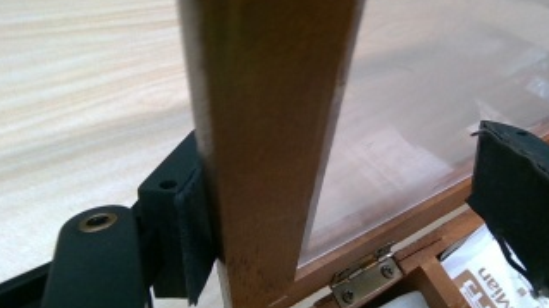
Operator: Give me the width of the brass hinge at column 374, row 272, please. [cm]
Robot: 1.0 cm wide.
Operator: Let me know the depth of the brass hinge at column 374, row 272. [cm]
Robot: Depth: 12.1 cm.
